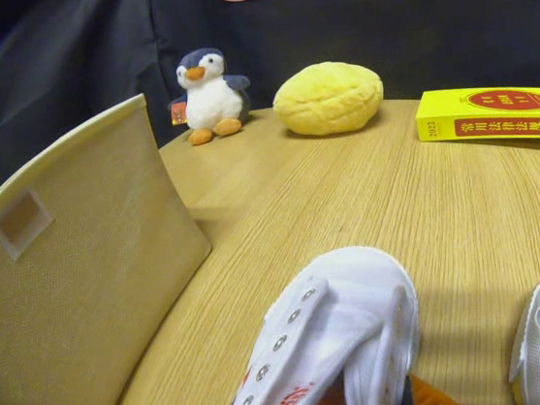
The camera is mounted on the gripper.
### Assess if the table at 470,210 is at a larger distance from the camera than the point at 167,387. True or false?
True.

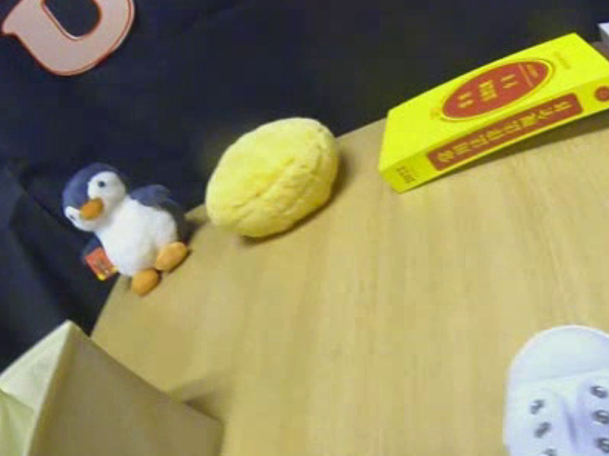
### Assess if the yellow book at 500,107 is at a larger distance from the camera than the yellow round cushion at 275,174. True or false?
False.

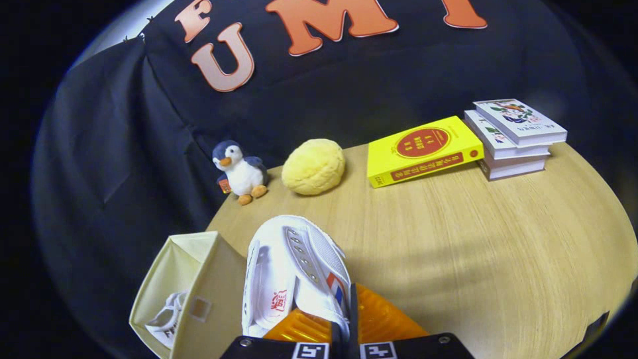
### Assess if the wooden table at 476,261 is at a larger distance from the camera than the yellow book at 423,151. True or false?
False.

